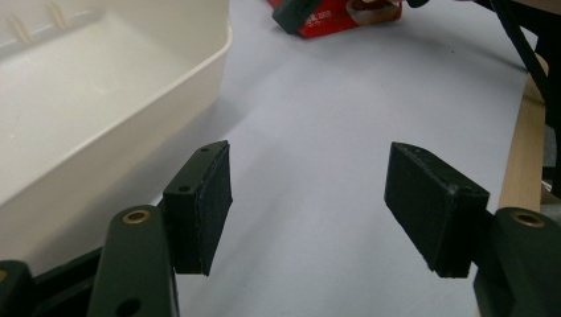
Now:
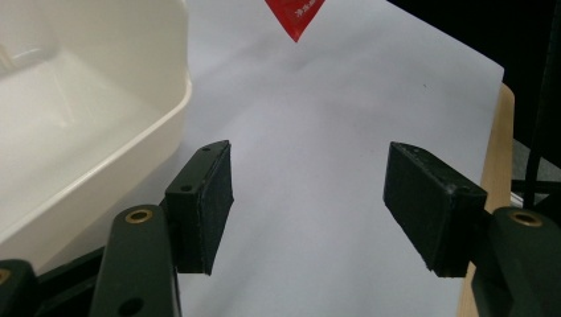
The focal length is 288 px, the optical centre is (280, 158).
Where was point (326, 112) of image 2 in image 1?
[355, 75]
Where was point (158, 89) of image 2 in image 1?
[198, 42]
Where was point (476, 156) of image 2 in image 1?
[509, 121]
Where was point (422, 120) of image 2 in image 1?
[452, 86]
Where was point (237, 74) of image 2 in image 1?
[268, 38]
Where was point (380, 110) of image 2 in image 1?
[409, 74]
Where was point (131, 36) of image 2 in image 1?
out of view
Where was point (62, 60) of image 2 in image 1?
[108, 22]
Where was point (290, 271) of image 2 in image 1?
[323, 214]
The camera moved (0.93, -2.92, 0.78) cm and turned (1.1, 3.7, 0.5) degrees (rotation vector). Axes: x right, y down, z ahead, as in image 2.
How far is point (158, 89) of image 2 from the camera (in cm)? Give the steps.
Same point in image 1: (198, 42)
Lens distortion: small
Without the rotation = (198, 42) rotated by (-1.1, -3.7, -0.5) degrees = (177, 47)
Shift in y = 47 − 89 = -42 px
Pixels from centre = 47 − 158 = -111 px
Depth = (focal length × move down − pixels from centre × move ahead) ÷ shift = (288 × (-2.92) − (-111) × 0.78) ÷ (-42) = (-840.96 − (-86.58)) ÷ (-42) = -754.38 ÷ (-42) = 18.0 cm
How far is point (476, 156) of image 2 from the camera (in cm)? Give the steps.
Same point in image 1: (509, 121)
Lens distortion: small
Without the rotation = (509, 121) rotated by (-1.1, -3.7, -0.5) degrees = (479, 126)
Shift in y = 126 − 156 = -30 px
Pixels from centre = 126 − 158 = -32 px
Depth = (focal length × move down − pixels from centre × move ahead) ÷ shift = (288 × (-2.92) − (-32) × 0.78) ÷ (-30) = (-840.96 − (-24.96)) ÷ (-30) = -816 ÷ (-30) = 27.2 cm
